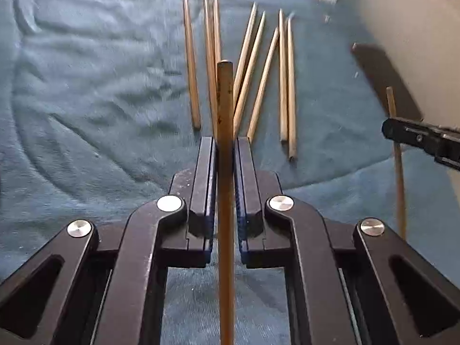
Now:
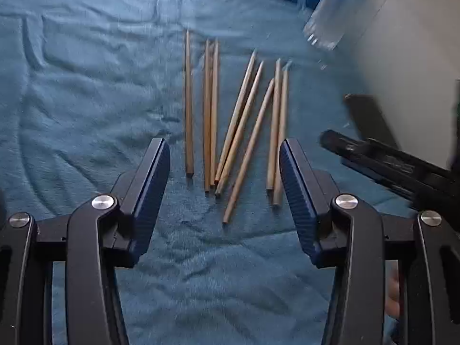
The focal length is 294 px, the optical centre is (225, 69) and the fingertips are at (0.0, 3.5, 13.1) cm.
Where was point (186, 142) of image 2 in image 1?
[191, 95]
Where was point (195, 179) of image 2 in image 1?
[203, 134]
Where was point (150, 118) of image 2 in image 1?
[151, 72]
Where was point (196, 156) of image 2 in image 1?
[203, 109]
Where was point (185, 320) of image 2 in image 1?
[203, 292]
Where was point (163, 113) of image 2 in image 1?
[164, 67]
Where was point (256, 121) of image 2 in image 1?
[263, 71]
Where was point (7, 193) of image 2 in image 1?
[0, 164]
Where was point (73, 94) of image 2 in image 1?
[68, 55]
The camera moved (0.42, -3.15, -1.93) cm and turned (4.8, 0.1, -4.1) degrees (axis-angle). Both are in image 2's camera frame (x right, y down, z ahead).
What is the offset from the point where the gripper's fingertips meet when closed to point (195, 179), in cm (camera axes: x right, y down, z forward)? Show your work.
In image 1: (203, 134)
Lens distortion: too large to triangulate
Estimated depth ~ 28.7 cm
Right of the camera ~ -3.1 cm
Down from the camera ~ 11.3 cm
From the fingertips = (right, down, depth) - fingertips = (-3.1, 11.3, 28.7) - (0.0, 3.5, 13.1) = (-3.1, 7.8, 15.6) cm
Between the fingers? no
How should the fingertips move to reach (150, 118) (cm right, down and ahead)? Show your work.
In image 1: (151, 72)
Lens distortion: small
Without the rotation = (151, 72) rotated by (-4.8, -0.1, 4.1) degrees = (149, 91)
Shift in y = 91 - 118 = -27 px
Pixels from centre = 91 - 69 = 22 px
Depth = (focal length * move down - pixels from centre * move ahead) / shift = (294 * (-3.15) - 22 * (-1.93)) / (-27) = (-926.1 - (-42.46)) / (-27) = -883.64 / (-27) = 32.7 cm
Right of the camera ~ -8.6 cm
Down from the camera ~ 5.6 cm
From the fingertips = (right, down, depth) - fingertips = (-8.6, 5.6, 32.7) - (0.0, 3.5, 13.1) = (-8.6, 2.1, 19.6) cm
Between the fingers? no
